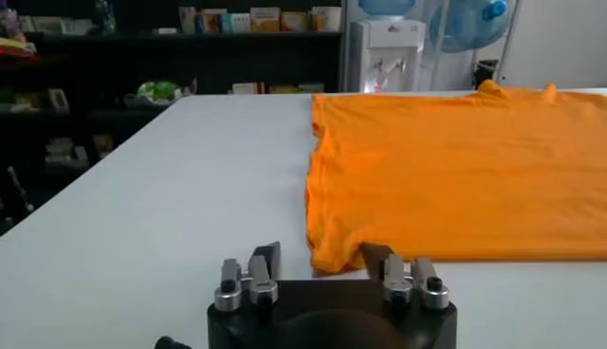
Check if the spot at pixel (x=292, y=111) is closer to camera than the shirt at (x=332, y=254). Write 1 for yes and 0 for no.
0
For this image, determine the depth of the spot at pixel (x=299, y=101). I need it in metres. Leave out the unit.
0.534
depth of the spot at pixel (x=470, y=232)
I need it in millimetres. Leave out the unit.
233
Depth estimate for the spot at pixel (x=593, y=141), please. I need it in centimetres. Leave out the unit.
37.0
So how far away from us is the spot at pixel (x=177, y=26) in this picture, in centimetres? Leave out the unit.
172.6
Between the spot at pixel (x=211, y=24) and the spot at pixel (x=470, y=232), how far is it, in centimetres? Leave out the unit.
176.8
